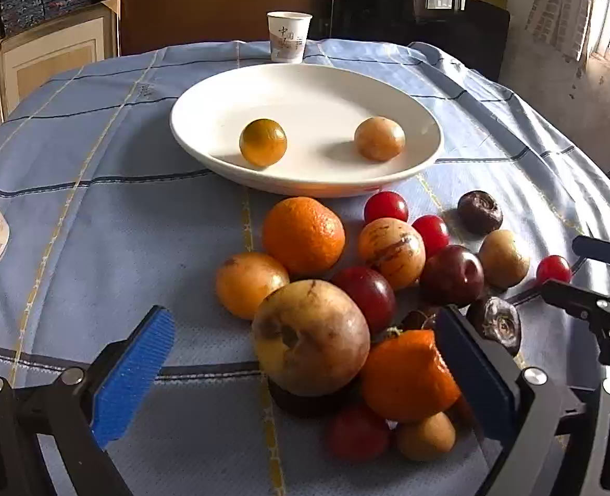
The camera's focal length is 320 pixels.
Is pixel (389,128) nearer the camera than pixel (433,69) is? Write 1 for yes and 0 for no.
1
Camera distance of pixel (517,40) (cm)?
113.0 centimeters.
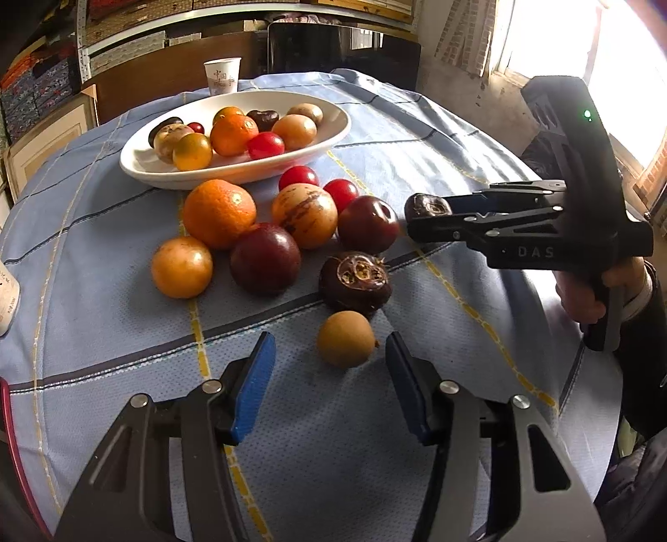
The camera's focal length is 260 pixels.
Is pixel (440,289) nearer the camera than pixel (152,269) is? Write 1 for yes and 0 for no.
0
Camera distance of pixel (380,109) (cm)?
38.3 centimeters.
